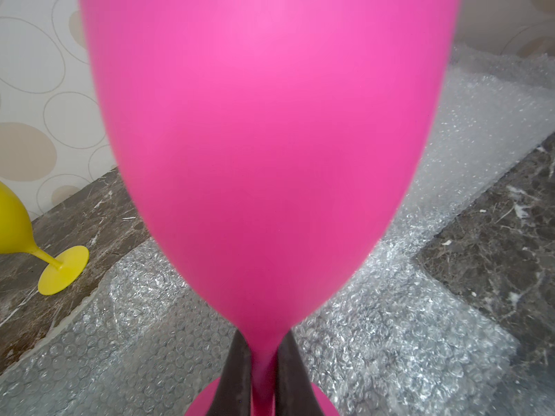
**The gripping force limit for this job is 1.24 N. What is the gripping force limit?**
The gripping force limit is 1.24 N.

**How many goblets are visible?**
Two goblets are visible.

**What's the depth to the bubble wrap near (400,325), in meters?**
0.206 m

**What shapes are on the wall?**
The wall has circles on it.

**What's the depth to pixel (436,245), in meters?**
0.245 m

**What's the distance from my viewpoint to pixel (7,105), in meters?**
0.375 m

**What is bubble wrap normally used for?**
It is used to cushion and protect fragile items.

